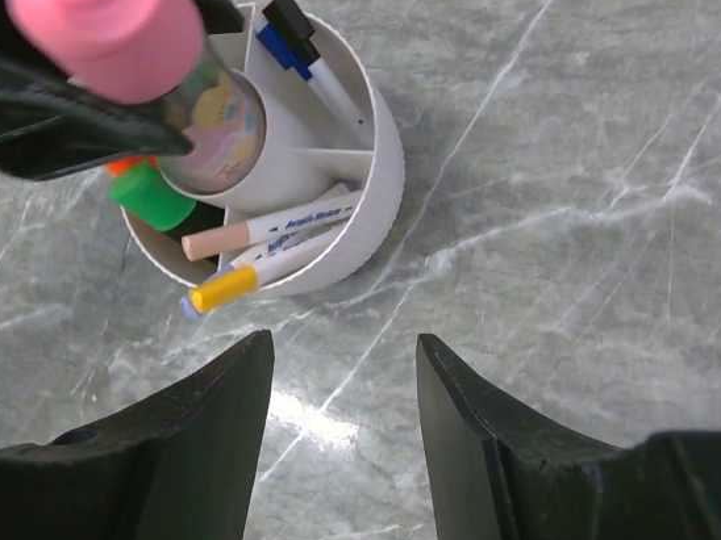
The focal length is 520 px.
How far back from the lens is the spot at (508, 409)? Around 8.9 centimetres.
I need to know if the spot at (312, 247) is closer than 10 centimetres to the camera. No.
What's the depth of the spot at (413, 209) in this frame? Around 33.0 centimetres.
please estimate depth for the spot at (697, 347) Around 28.0 centimetres.
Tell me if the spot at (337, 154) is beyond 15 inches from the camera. No.
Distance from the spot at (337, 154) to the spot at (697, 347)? Around 22.1 centimetres.
